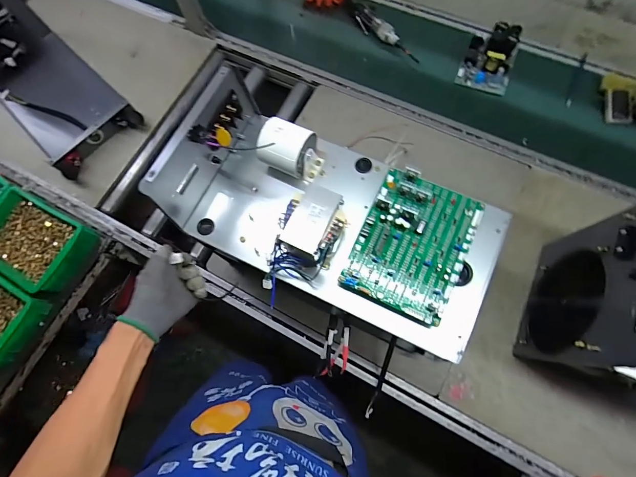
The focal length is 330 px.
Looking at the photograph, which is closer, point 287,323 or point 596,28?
point 287,323

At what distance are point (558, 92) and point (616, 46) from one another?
21.7 cm

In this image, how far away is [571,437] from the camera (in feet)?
2.141

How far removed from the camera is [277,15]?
100.6 cm

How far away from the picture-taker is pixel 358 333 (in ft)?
2.407

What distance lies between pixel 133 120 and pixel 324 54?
1.873 ft

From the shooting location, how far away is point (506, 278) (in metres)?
0.732

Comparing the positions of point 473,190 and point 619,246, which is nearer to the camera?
point 619,246

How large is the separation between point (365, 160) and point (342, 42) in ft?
1.924

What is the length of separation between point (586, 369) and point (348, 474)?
0.440m

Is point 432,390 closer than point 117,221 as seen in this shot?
Yes

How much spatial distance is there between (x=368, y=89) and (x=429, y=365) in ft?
2.388

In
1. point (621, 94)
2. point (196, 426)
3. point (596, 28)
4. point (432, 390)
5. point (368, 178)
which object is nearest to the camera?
point (196, 426)

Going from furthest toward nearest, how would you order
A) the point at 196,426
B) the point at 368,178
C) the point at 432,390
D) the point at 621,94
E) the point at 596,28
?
the point at 596,28 → the point at 621,94 → the point at 432,390 → the point at 368,178 → the point at 196,426

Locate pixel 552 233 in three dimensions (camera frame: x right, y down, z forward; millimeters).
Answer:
(510, -11, 713)

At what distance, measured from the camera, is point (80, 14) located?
1.027m

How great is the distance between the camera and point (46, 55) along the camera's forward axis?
101.7 cm

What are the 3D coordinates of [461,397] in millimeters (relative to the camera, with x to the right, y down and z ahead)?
(298, 329, 680)

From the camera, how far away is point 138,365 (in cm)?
44.5

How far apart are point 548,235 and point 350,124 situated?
540 millimetres

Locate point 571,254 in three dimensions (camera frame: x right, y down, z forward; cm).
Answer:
(46.9, 2.9, 60.8)

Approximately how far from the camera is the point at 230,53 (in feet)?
3.221

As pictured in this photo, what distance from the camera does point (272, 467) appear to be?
34.3 centimetres
